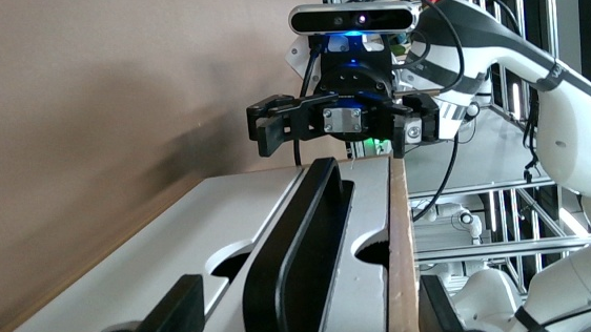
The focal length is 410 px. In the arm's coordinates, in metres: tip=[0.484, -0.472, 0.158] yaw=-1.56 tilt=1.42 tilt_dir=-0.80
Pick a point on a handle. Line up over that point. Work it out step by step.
Handle: at (304, 266)
Where the gripper would land: (288, 288)
Offset right in the image: about 0.019 m
Offset up in the image: about 0.016 m
Image right, in the arm's axes = (cos(yaw), sin(yaw)) = (cos(-1.56), sin(-1.56)) = (0.011, -1.000)
Image up, in the arm's axes = (-sin(yaw), cos(yaw)) = (1.000, 0.011)
Move = offset right * image right + offset up * image up = 0.019 * (0.011, -1.000) + 0.016 * (1.000, 0.011) = (0.016, -0.019) m
New position = tip + move = (0.484, -0.472) + (0.016, -0.019) = (0.500, -0.491) m
Length of the move = sqrt(0.016^2 + (-0.019)^2) = 0.025 m
Lined up before moving (within 0.02 m)? 0.025 >= 0.02, so no
